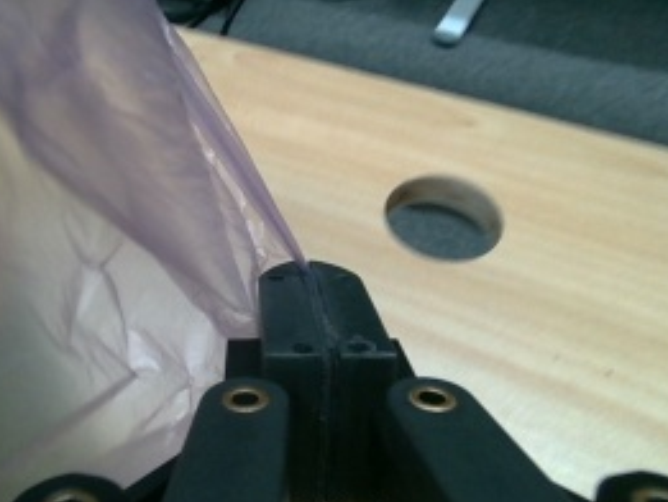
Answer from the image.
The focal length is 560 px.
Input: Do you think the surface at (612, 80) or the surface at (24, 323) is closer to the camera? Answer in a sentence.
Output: Weighing the surface at (612, 80) against the surface at (24, 323) for camera distance, the nearer is the surface at (24, 323).
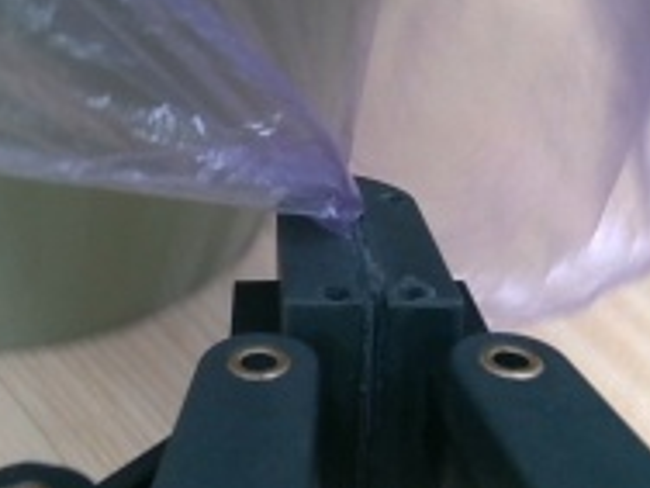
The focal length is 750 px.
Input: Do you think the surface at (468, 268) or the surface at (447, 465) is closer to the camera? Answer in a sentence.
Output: Weighing the surface at (468, 268) against the surface at (447, 465) for camera distance, the nearer is the surface at (447, 465).
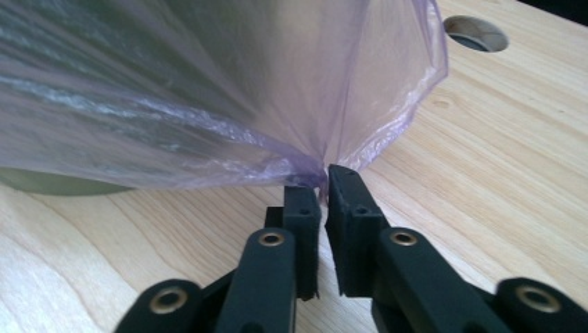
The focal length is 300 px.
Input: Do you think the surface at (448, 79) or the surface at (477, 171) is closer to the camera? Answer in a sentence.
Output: Weighing the surface at (448, 79) against the surface at (477, 171) for camera distance, the nearer is the surface at (477, 171).
